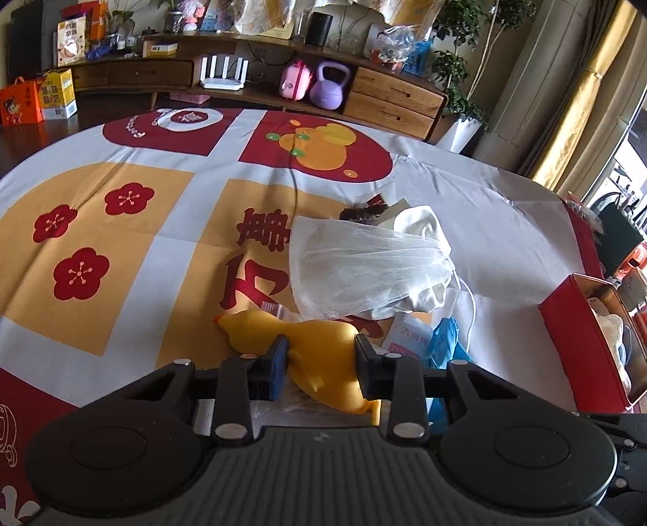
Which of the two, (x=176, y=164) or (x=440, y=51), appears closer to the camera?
(x=176, y=164)

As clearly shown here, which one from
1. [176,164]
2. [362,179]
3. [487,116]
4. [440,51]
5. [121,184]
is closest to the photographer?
[121,184]

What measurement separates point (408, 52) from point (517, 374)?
62.60 inches

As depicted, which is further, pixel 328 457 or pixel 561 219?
pixel 561 219

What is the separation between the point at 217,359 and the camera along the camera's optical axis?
0.563 ft

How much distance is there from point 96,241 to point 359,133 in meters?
0.421

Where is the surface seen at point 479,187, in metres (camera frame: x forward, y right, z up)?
(0.463, 0.276, 0.142)

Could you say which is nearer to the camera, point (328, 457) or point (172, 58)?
point (328, 457)

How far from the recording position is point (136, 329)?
16.8 cm

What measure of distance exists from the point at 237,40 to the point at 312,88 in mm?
468

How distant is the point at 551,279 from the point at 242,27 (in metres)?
1.706

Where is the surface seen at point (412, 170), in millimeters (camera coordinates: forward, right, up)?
(423, 138, 147)

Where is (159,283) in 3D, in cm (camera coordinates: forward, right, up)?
(19.6, -11.5, -1.0)

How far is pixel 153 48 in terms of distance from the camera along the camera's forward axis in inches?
42.12

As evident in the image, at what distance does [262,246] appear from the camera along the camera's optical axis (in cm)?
23.9

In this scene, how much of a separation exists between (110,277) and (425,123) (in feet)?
5.292

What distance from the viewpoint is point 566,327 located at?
0.811 feet

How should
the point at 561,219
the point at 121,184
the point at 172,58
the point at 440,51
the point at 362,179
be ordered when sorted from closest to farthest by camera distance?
the point at 121,184 → the point at 362,179 → the point at 561,219 → the point at 172,58 → the point at 440,51

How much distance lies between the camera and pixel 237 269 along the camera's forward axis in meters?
0.213

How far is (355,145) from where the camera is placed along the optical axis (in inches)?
16.87

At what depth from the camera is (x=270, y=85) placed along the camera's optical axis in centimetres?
145.0

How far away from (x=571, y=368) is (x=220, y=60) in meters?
1.788

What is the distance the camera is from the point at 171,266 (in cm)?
20.7
